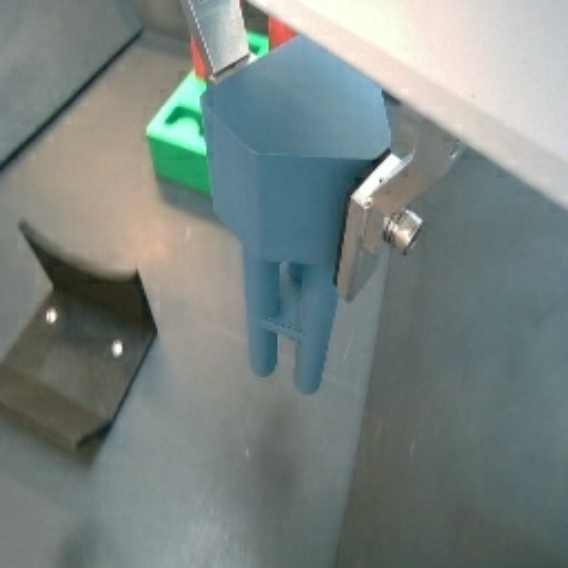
What's the camera depth reading for point [98, 455] (mm)? No need to be exact.
289
What's the camera depth reading for point [475, 362] (mm)? No need to be exact.
253
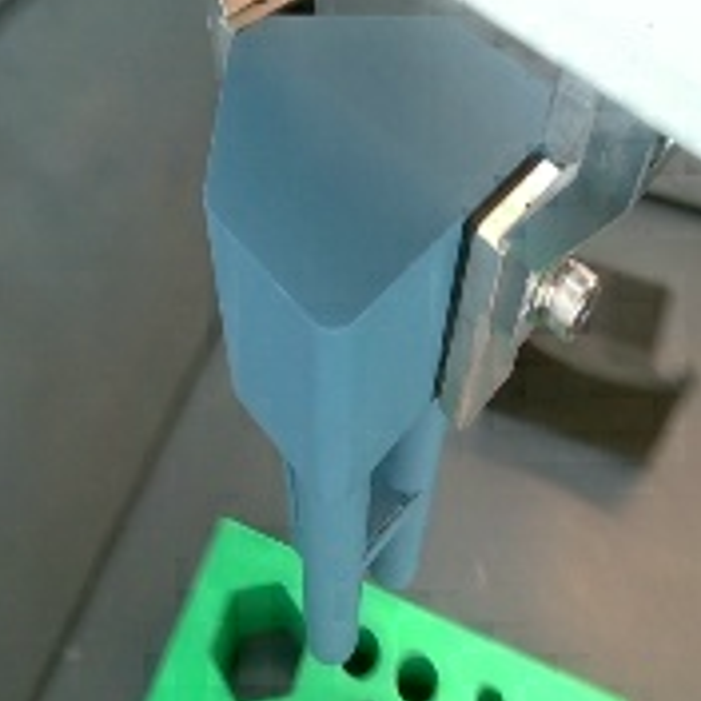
What's the camera depth reading for point [213, 292] (mm)? No need to be exact.
487
What's the camera depth reading for point [440, 121] (mm)? No need to be exact.
144
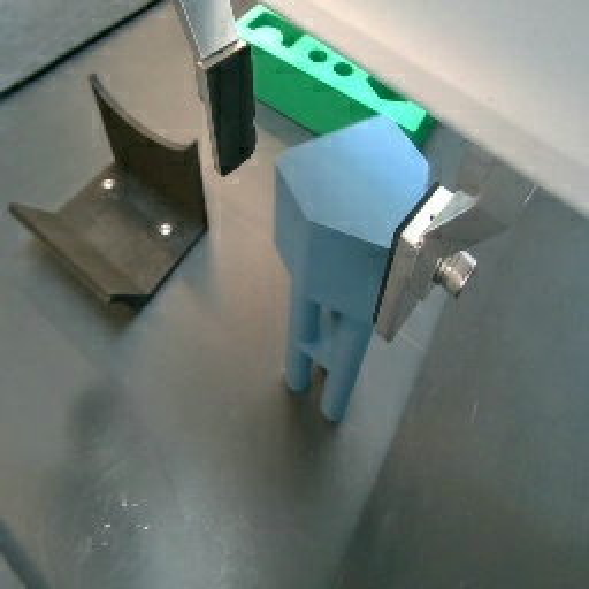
What's the camera depth reading for point [440, 401] (mm)? No need to be exact.
243
What's the camera depth reading for point [304, 555] (mm)? No need to be exact.
223
